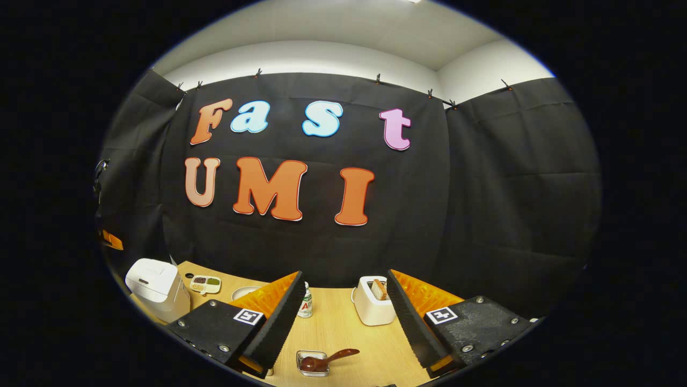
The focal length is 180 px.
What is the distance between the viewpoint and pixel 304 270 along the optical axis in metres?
0.796

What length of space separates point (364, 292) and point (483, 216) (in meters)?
0.665

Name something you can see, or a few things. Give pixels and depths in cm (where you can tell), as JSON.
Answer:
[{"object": "dark spoon", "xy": [330, 358]}, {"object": "worktop", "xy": [343, 333]}, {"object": "holder", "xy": [371, 303], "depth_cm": 42.4}]

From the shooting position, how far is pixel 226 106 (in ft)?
2.262

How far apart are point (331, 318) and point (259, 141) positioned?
935mm

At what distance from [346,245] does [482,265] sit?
68.7 centimetres

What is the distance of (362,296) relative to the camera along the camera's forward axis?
1.671 feet

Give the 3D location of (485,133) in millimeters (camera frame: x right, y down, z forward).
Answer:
(774, -401, 650)

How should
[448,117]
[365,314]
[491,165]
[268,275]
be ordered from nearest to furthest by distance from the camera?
[365,314] < [491,165] < [268,275] < [448,117]

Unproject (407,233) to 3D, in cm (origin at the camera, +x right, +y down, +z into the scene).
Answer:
(32.9, 21.9, 85.9)

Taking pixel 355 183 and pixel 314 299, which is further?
pixel 355 183

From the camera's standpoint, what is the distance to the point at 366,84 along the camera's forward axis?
0.818m

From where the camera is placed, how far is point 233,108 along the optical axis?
69.8 cm

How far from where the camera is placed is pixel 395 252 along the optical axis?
0.853 meters

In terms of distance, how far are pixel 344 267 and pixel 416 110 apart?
110.1cm

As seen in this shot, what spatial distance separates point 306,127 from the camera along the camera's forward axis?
0.767m

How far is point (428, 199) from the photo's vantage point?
0.874 m

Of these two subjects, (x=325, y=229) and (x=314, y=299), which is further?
(x=325, y=229)
